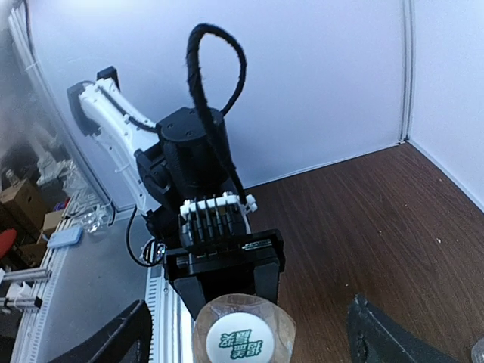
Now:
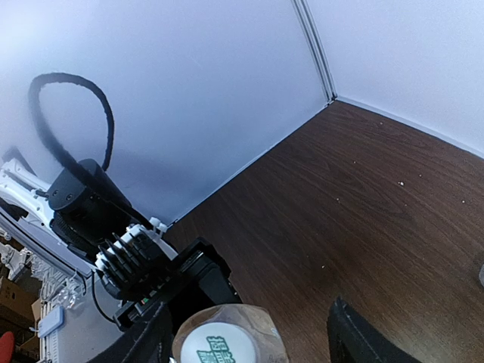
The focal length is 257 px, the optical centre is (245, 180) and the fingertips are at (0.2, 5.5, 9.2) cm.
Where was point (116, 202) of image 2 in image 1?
[225, 160]
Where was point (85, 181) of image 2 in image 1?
[205, 127]
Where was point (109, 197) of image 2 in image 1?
[220, 152]
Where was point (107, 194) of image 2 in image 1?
[220, 148]
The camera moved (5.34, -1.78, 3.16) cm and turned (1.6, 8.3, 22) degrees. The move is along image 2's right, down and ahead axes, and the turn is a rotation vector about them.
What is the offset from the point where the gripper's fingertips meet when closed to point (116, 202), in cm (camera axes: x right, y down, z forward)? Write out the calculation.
Same point in image 1: (225, 160)
Lens distortion: too large to triangulate
Depth ≈ 19.3 cm
Right of the camera ≈ -10.6 cm
Down from the camera ≈ 1.8 cm
Offset = (right, down, depth) - fingertips = (-10.6, 1.8, 19.3) - (0.2, 5.5, 9.2) = (-10.8, -3.7, 10.1) cm
Between the fingers? no
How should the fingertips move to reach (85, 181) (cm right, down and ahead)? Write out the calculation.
Same point in image 1: (205, 127)
Lens distortion: too large to triangulate
Depth ≈ 17.7 cm
Right of the camera ≈ -12.8 cm
Down from the camera ≈ 0.1 cm
Offset = (right, down, depth) - fingertips = (-12.8, 0.1, 17.7) - (0.2, 5.5, 9.2) = (-13.0, -5.4, 8.5) cm
Between the fingers? no
